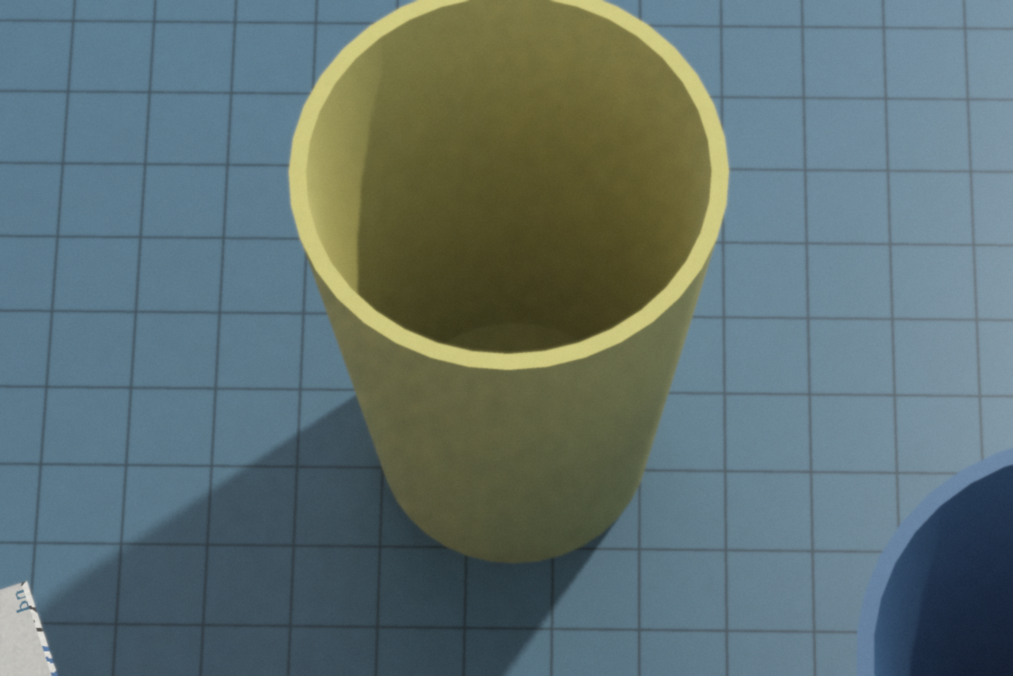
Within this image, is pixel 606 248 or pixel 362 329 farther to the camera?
pixel 606 248

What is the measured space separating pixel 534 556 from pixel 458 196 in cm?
7.5

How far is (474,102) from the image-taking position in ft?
2.43

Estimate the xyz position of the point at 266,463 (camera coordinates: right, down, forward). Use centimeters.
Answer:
(-4.8, 2.5, 79.8)

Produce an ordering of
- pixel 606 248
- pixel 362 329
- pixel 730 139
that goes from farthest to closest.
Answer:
pixel 730 139 > pixel 606 248 > pixel 362 329

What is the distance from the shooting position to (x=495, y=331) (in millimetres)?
806

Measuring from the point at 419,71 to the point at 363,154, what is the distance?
0.02m

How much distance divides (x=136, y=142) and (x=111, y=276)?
0.104 ft

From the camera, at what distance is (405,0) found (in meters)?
0.84

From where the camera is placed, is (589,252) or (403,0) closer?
(589,252)

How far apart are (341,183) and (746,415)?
11.7 centimetres

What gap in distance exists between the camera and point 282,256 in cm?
81.9

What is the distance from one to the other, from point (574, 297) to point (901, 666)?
11.1 centimetres

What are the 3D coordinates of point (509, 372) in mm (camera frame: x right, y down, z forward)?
(0, 6, 683)

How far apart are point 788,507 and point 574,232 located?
7.2 cm

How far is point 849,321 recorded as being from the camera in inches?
31.92

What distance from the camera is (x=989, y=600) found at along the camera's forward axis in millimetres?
743

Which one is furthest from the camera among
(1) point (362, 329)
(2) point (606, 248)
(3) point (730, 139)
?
(3) point (730, 139)

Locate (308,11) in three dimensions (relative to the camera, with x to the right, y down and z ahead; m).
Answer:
(-0.042, -0.069, 0.844)

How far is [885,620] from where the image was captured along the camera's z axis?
70.4 cm

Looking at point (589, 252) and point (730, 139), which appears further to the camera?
point (730, 139)

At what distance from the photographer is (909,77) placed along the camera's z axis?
2.742 ft

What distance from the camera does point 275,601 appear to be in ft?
2.58
